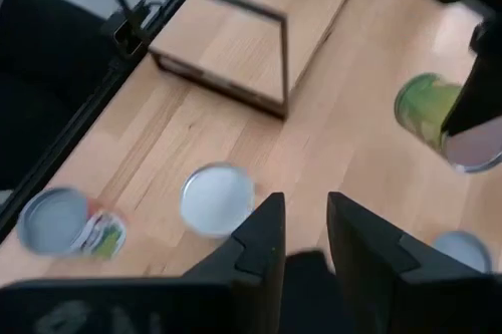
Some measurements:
**Question:** Where do I need to move, side to side and up and down, to be pointing at the can at (x=68, y=228)? (Unit: centimeters) Use signs: + is right and up.
**Answer:** -20.5, -11.4

**Question:** Along the gripper's pointing direction, how far is the fingertip plane from the can at (x=68, y=228)? (Unit: centimeters)
**Answer:** 16.2

